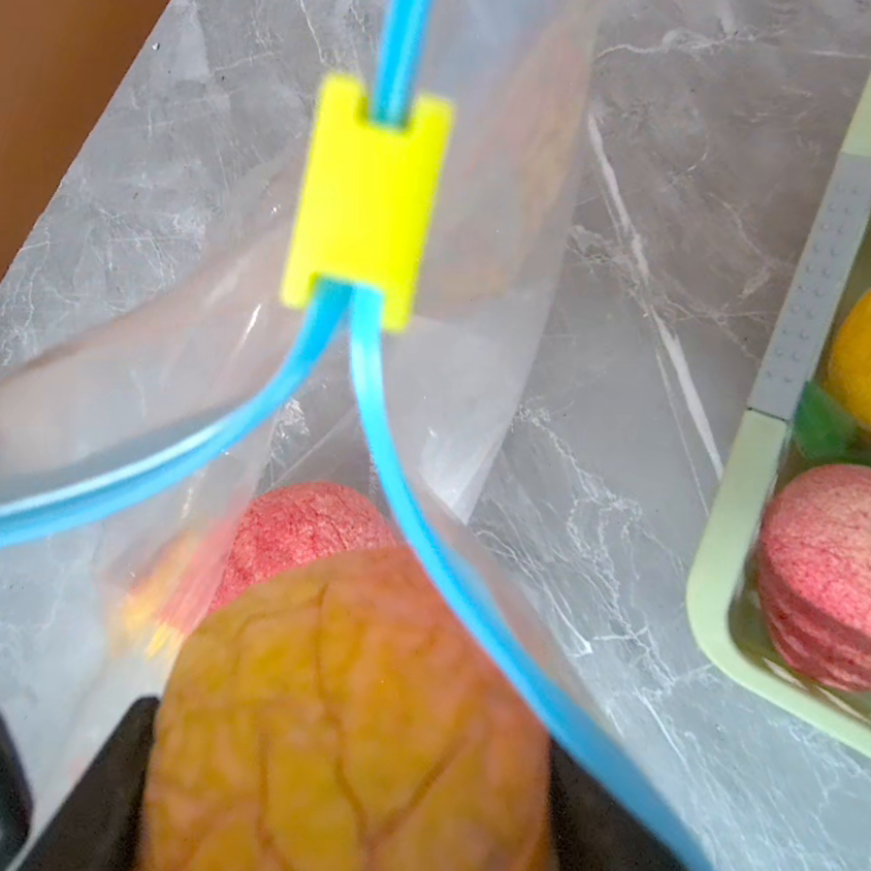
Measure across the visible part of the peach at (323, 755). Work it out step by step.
Physical size ~ 4.5 cm
Endpoints: (151, 755), (549, 755)
Size in pixels = 549 - 151 = 398 px
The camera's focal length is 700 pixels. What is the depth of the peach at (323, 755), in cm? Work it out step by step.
Depth = focal length * physical size / size in pixels = 700 * 4.5 / 398 = 7.9 cm
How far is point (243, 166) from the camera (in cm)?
42.6
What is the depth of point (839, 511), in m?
0.20
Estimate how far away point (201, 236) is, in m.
0.42
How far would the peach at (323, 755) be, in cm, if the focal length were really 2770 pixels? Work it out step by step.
Depth = focal length * physical size / size in pixels = 2770 * 4.5 / 398 = 31.3 cm
